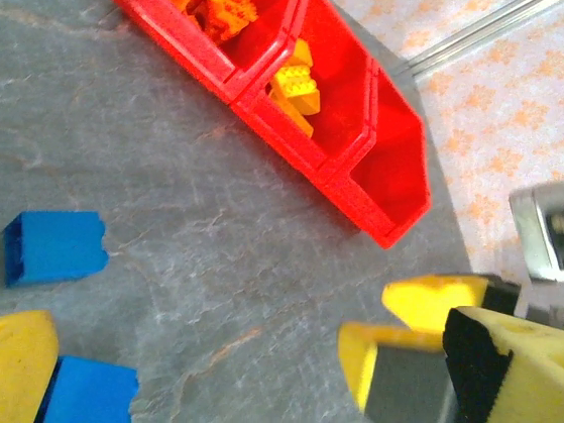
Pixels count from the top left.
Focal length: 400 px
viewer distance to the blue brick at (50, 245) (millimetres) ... 191
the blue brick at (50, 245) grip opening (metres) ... 0.034
